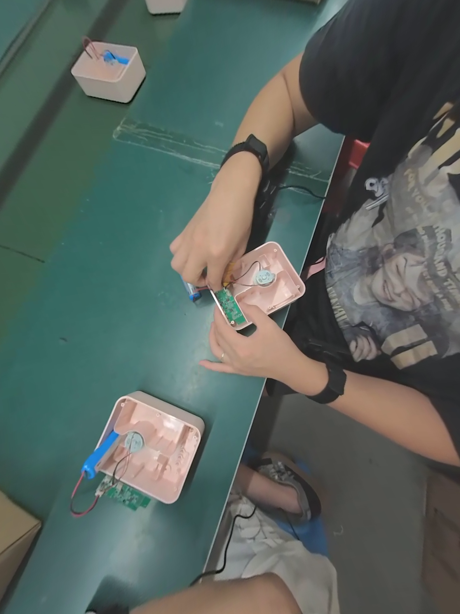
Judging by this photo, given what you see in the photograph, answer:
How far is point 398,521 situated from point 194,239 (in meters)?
1.198

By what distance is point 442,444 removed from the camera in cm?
26.9

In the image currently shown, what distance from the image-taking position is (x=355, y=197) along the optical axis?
0.339 m

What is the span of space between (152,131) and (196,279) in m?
0.373

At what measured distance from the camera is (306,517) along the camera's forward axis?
23.73 inches

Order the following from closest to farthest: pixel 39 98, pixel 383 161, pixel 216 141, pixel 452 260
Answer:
pixel 452 260
pixel 383 161
pixel 216 141
pixel 39 98

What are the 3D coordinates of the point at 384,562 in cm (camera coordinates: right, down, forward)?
(50.4, 83.5, 71.2)

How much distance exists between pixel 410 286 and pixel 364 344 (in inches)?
5.79

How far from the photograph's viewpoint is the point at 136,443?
29.6 cm

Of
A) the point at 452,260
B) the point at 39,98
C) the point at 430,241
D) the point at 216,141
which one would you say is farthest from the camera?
the point at 39,98

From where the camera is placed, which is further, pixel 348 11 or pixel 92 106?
pixel 92 106

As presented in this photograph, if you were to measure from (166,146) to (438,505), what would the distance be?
1.340 m

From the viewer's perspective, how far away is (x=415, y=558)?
72.3cm

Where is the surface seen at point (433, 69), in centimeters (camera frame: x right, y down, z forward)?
(17.9, -20.9, 19.1)

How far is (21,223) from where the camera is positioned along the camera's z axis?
0.433 meters

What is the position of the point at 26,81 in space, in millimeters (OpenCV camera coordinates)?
(-541, -597, 578)

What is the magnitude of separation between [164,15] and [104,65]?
0.232 metres

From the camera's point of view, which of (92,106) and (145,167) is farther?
(92,106)

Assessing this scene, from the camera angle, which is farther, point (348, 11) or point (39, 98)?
point (39, 98)

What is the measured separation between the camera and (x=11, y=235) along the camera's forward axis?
43.5 cm

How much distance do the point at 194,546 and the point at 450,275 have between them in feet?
1.498

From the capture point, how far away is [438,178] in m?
0.221

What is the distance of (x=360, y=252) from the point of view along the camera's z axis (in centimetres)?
37.3
